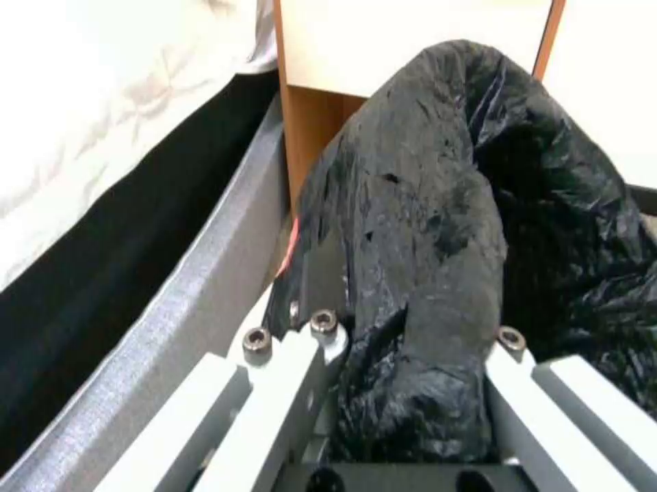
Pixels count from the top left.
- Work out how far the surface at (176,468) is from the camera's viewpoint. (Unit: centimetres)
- About 6.4 cm
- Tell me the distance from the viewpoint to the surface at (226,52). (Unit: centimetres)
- About 40.7 cm
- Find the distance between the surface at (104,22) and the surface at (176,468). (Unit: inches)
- About 12.7 in
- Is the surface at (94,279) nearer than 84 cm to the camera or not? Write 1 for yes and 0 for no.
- 1
